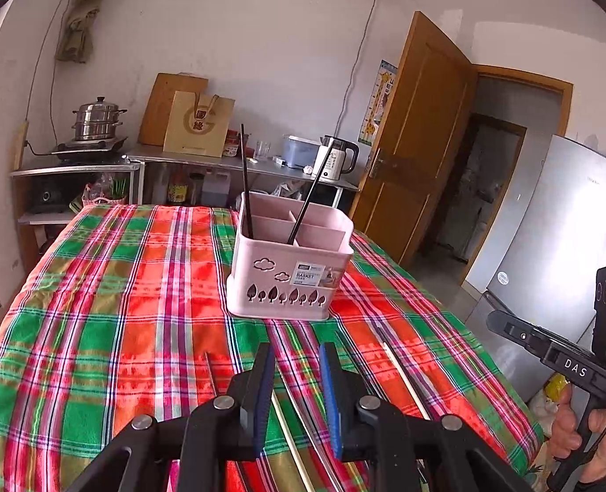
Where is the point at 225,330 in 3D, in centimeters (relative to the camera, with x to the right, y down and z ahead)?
(-9.4, 10.0, 30.5)

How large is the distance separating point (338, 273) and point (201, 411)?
0.960 feet

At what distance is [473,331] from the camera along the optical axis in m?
0.990

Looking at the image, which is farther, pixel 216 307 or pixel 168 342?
pixel 216 307

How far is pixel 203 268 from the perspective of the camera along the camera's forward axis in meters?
0.404

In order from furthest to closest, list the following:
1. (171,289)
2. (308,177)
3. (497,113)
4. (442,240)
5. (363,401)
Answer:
(442,240) → (497,113) → (308,177) → (171,289) → (363,401)

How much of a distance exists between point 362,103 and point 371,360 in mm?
1836

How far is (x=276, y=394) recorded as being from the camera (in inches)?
9.70

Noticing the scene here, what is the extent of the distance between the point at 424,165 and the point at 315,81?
2.933 ft

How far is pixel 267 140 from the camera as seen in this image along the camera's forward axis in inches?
63.28

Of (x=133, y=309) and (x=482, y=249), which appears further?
(x=482, y=249)

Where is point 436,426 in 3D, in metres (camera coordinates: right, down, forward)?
(0.041, 0.053, 0.061)

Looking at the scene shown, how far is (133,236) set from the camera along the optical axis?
436mm

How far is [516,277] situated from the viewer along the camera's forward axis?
0.840 meters

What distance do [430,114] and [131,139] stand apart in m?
1.808

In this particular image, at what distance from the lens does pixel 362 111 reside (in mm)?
1732

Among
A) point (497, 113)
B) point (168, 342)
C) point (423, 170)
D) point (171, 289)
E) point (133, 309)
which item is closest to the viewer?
point (168, 342)

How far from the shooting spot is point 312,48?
55.17 inches

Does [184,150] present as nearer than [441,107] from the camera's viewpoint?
Yes

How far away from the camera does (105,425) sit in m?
0.148

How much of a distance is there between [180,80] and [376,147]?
3.864 feet

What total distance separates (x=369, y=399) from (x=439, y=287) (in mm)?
2841

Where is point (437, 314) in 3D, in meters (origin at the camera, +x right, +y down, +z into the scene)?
(0.268, 0.128, 0.479)
